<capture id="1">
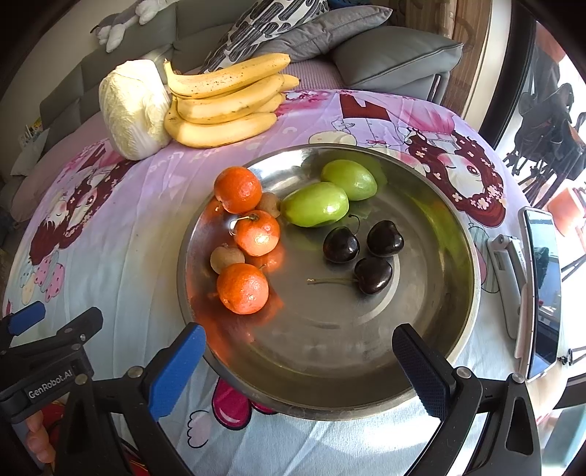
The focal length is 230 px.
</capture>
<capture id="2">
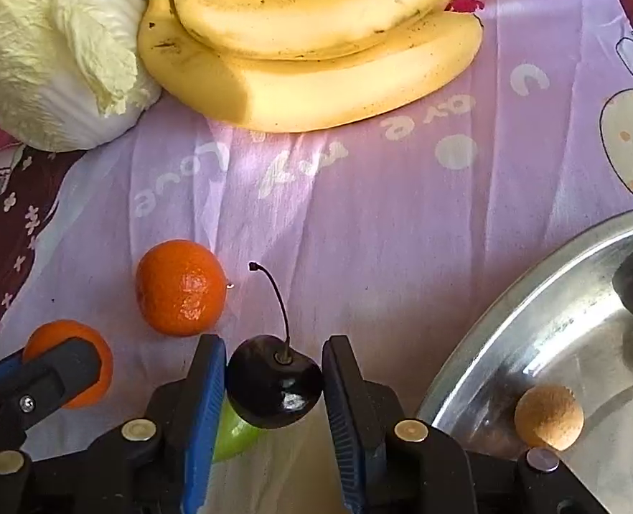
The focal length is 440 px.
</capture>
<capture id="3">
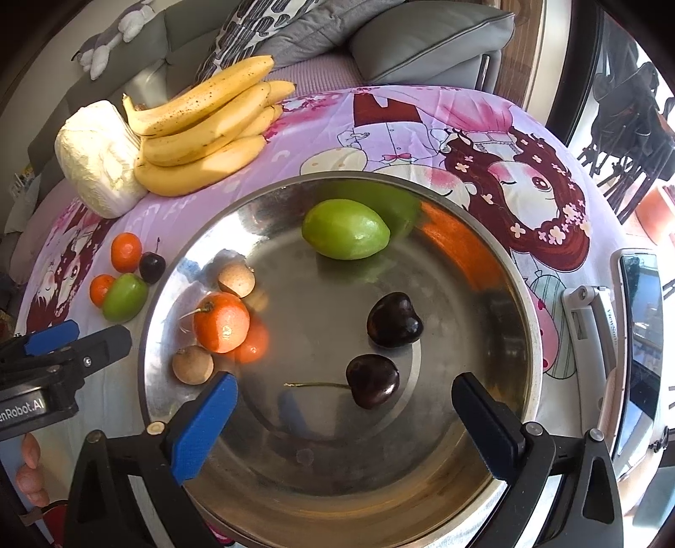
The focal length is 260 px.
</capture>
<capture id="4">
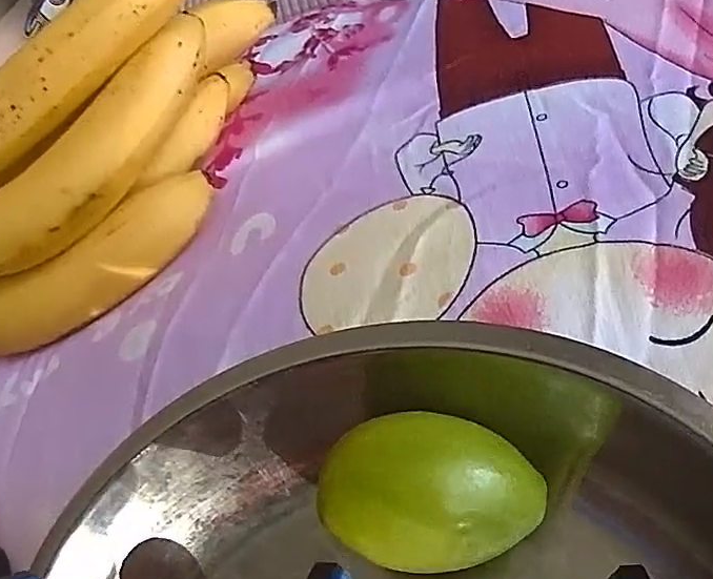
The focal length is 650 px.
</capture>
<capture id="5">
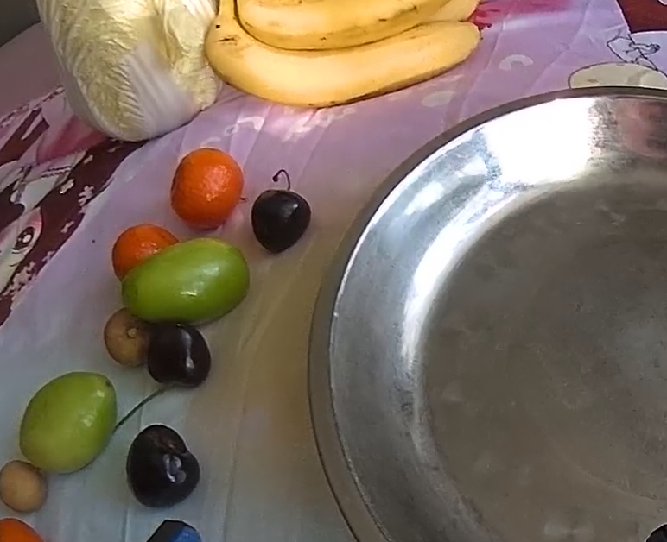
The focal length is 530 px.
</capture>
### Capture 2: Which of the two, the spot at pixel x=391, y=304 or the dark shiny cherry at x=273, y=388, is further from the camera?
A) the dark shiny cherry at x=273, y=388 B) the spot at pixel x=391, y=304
B) the spot at pixel x=391, y=304

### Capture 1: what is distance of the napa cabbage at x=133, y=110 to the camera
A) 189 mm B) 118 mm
A) 189 mm

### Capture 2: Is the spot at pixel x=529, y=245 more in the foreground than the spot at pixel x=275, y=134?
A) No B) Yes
B) Yes

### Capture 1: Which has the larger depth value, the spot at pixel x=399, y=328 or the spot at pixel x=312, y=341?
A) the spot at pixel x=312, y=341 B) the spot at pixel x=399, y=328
A) the spot at pixel x=312, y=341

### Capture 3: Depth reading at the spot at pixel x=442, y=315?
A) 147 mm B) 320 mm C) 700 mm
A) 147 mm

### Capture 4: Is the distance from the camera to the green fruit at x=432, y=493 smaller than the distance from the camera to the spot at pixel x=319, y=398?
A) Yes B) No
A) Yes

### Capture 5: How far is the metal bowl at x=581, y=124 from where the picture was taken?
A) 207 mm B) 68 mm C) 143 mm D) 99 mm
A) 207 mm

